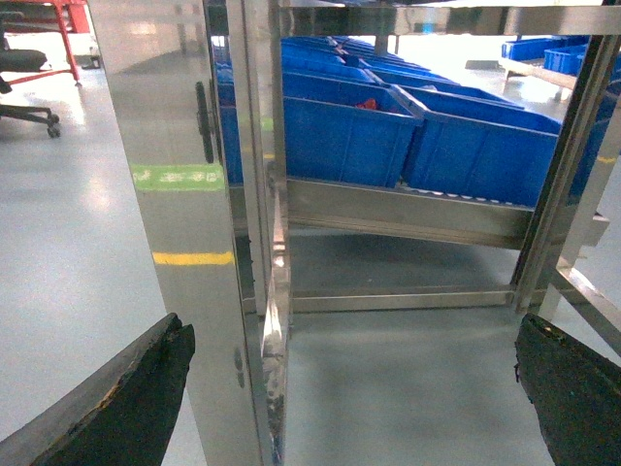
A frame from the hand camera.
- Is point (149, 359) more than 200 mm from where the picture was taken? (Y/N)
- N
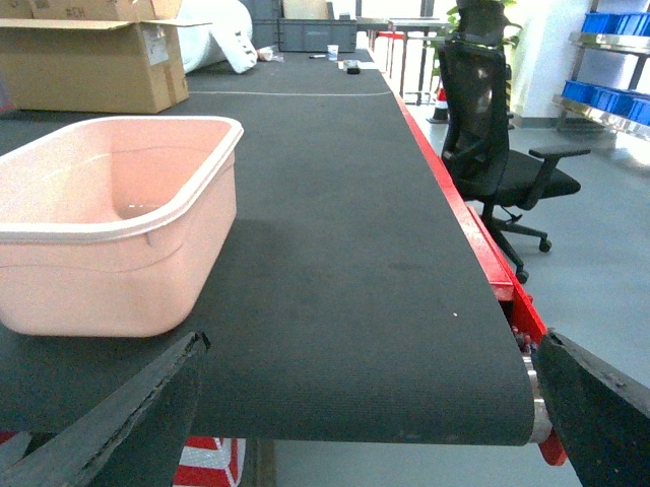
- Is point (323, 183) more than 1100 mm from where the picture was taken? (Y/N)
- N
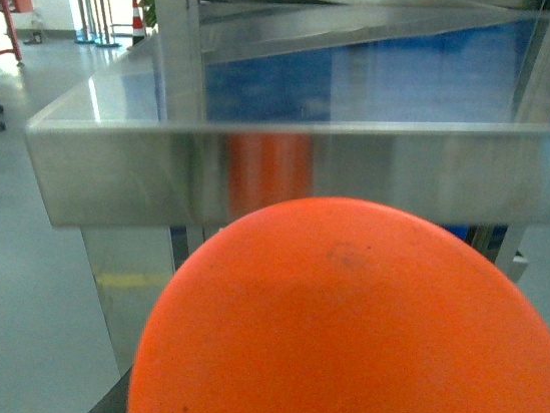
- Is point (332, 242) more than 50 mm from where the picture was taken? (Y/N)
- Y
